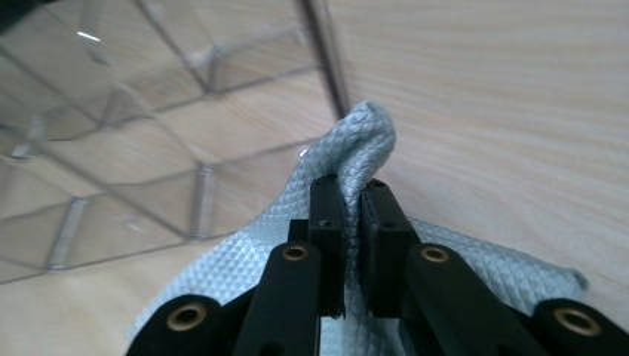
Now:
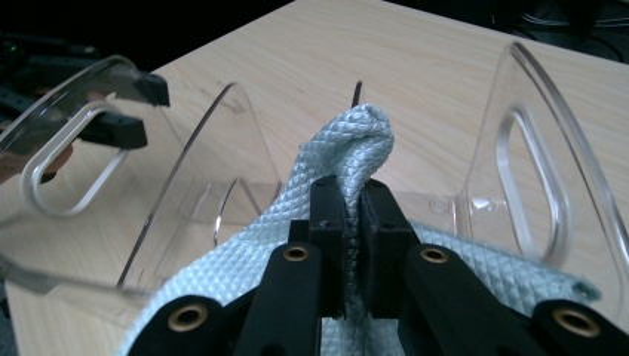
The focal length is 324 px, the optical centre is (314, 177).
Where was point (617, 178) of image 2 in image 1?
out of view
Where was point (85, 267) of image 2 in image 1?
out of view
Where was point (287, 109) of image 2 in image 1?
[146, 27]
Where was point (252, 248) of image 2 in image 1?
moved
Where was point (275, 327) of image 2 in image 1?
on the gripper
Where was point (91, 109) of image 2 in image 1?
out of view
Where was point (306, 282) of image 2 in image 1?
on the gripper
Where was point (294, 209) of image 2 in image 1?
moved
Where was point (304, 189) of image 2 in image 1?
moved
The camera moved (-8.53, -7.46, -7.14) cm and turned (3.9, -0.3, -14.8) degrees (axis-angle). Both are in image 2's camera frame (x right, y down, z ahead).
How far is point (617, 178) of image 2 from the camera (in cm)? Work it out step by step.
In image 1: out of view, so can't triangulate
Estimated depth ≈ 26.4 cm
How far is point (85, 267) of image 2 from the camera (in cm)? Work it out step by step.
In image 1: out of view, so can't triangulate
Estimated depth ≈ 27.6 cm
